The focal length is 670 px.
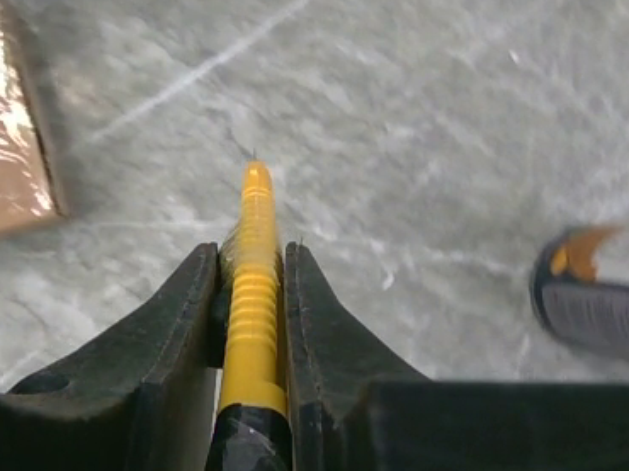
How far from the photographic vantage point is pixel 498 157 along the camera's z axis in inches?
15.58

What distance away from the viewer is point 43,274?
1.119 ft

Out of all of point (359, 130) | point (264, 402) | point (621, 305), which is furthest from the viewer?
point (359, 130)

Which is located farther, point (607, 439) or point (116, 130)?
point (116, 130)

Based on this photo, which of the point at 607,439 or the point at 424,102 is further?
the point at 424,102

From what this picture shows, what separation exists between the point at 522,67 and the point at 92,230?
0.27 m

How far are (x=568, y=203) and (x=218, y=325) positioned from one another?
333 mm

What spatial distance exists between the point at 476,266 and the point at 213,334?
11.69 inches

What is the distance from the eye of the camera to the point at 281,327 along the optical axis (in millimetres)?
119

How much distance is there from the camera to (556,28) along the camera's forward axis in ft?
1.32

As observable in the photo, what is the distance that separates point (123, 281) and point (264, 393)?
26.7 centimetres

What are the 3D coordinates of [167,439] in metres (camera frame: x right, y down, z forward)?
(-0.016, 0.022, 0.073)

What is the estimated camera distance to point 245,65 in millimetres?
362

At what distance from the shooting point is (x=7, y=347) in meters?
0.34

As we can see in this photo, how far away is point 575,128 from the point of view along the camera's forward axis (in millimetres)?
407

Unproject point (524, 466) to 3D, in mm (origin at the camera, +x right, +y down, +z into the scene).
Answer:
(10, 11, 33)

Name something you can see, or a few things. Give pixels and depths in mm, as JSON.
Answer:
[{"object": "yellow cutter", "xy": [254, 267], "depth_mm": 135}]

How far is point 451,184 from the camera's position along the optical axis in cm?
38.9
